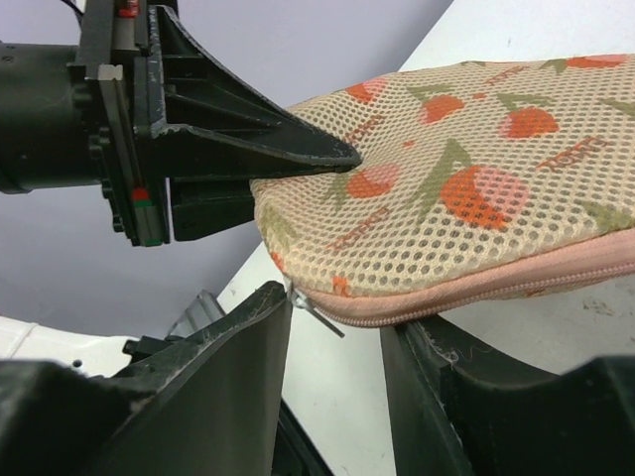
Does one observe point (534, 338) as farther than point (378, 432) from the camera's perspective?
No

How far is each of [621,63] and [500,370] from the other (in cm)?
13.9

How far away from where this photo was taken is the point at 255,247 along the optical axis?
71.6 centimetres

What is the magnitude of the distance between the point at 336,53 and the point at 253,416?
677 millimetres

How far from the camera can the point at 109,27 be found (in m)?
0.163

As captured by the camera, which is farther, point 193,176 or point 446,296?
point 193,176

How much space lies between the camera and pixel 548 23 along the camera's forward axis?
1.658 ft

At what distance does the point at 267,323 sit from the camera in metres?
0.110

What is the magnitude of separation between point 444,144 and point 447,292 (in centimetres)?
6.7

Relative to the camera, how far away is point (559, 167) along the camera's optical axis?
113 mm

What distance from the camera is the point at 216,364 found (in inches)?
3.04

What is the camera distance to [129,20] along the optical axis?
178 mm

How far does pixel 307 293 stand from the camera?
4.67 inches

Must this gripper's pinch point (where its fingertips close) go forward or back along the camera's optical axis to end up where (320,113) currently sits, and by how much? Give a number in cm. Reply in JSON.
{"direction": "forward", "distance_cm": 5.1}

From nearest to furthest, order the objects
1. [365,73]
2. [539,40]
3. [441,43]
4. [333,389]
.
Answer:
[333,389], [539,40], [441,43], [365,73]

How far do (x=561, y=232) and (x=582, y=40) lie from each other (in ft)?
1.560

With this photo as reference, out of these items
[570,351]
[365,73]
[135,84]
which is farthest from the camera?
[365,73]

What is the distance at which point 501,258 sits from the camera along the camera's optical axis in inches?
3.77

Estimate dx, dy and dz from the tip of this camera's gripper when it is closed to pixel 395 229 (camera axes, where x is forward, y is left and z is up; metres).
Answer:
(-0.031, -0.016, 0.020)

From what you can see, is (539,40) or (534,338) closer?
(534,338)

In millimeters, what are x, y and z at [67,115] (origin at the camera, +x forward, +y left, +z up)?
(161, 91, 45)

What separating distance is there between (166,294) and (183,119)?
0.555m

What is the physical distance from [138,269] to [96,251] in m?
0.061

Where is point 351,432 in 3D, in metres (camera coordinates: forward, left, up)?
(0.368, -0.030, -0.168)

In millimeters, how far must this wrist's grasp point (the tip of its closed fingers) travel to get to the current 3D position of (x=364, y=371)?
272

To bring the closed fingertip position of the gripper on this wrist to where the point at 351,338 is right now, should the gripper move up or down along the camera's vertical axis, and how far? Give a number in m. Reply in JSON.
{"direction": "down", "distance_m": 0.083}

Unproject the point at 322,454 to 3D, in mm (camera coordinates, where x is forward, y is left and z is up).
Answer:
(375, -5, -190)
